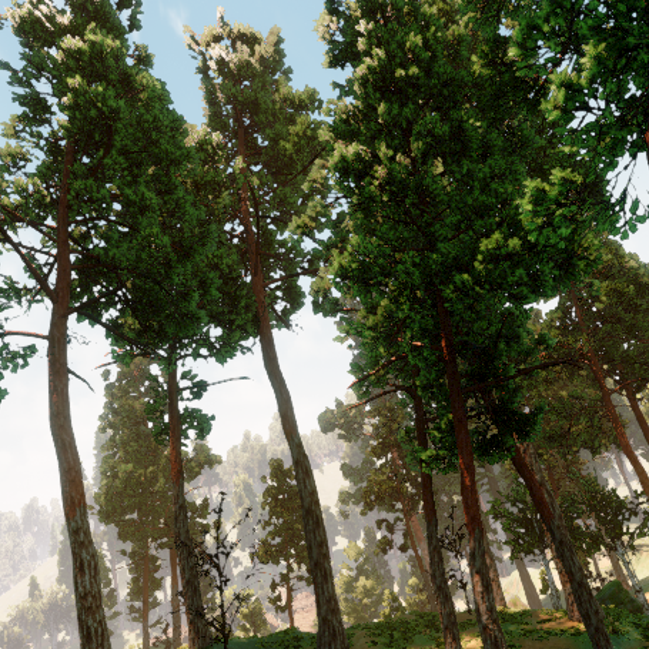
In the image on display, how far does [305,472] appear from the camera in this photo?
2277cm

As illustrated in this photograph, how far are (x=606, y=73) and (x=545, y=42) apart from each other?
66.4 inches

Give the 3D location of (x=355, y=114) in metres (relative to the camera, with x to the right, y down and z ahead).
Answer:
(1.04, -6.56, 15.17)

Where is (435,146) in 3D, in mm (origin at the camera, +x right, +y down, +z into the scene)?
(3177, -4966, 13314)

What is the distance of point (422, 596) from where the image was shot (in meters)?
56.6

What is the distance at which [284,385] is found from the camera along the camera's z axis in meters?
24.8

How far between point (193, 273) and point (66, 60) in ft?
34.1

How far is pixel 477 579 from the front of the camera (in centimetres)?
1198

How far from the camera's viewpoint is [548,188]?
8.00 m

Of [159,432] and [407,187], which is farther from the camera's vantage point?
[159,432]

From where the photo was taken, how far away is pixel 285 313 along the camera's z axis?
34.9m

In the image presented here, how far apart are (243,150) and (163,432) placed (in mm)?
19940

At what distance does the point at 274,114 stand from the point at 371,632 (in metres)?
31.0

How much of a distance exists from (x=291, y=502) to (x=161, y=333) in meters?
35.9

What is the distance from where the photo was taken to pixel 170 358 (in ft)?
80.6

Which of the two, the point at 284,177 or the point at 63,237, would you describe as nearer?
the point at 63,237

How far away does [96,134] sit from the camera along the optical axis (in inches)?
690

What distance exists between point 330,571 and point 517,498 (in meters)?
24.0

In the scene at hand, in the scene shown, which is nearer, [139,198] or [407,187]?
[407,187]

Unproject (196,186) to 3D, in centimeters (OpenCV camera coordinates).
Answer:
(-699, -745, 2636)

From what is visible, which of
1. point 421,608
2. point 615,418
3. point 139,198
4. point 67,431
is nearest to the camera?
point 67,431

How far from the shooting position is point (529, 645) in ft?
60.1

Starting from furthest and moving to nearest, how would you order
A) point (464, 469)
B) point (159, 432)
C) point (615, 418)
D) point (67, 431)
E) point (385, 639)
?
1. point (615, 418)
2. point (159, 432)
3. point (385, 639)
4. point (67, 431)
5. point (464, 469)
